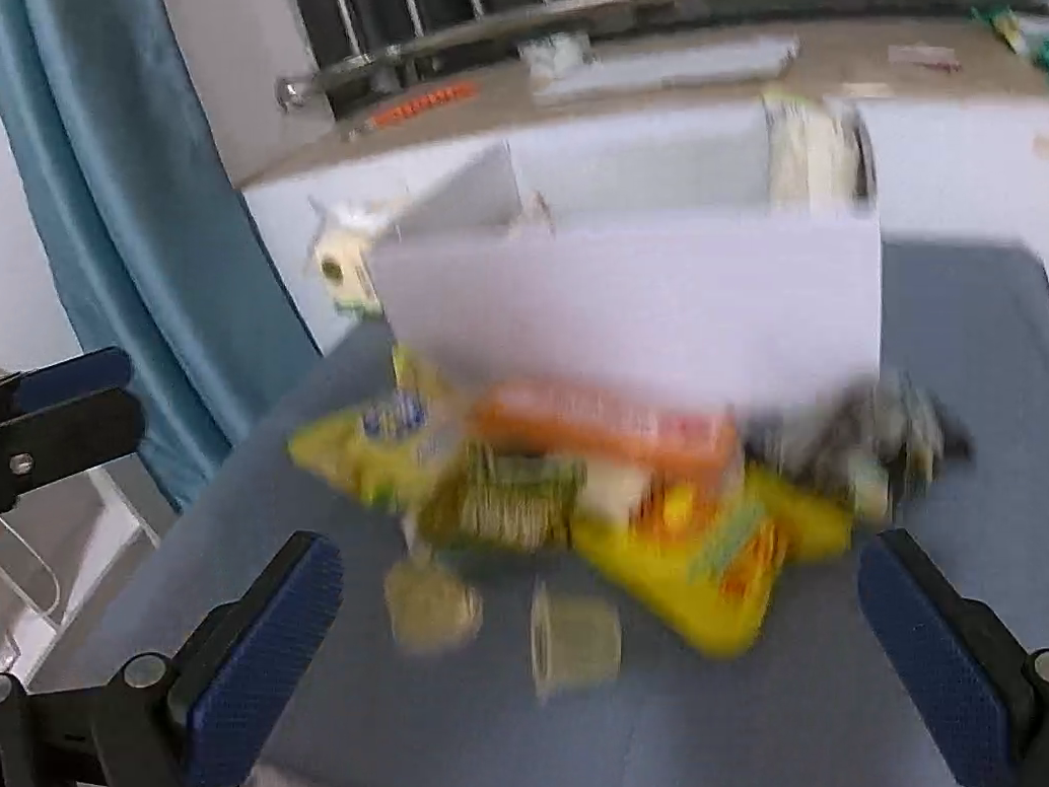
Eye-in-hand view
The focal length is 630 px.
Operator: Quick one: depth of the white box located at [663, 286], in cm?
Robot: 30.0 cm
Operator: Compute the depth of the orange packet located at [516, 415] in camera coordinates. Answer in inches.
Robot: 11.9 in
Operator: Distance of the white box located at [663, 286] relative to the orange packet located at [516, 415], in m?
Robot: 0.095 m
